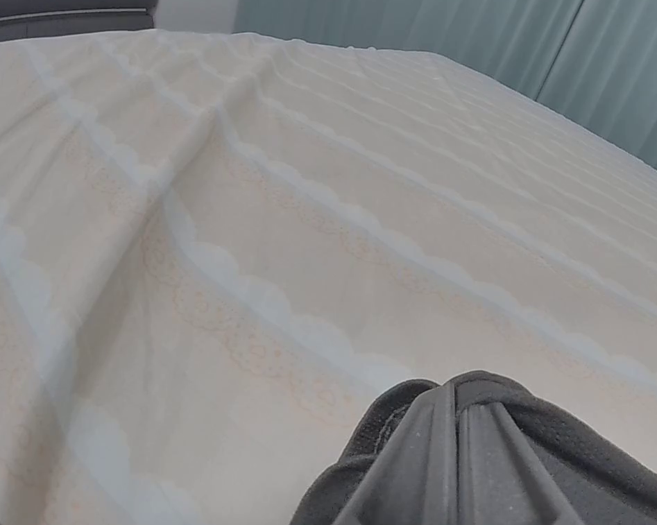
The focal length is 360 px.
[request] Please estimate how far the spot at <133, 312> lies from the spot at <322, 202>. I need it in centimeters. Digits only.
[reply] 10.9
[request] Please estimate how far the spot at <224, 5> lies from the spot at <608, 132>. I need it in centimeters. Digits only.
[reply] 195.9
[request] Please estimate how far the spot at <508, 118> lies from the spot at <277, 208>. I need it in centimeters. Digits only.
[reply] 49.1
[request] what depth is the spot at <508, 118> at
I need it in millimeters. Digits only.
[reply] 503
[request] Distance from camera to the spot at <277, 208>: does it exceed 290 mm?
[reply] No.
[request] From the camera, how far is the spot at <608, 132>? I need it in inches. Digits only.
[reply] 35.1
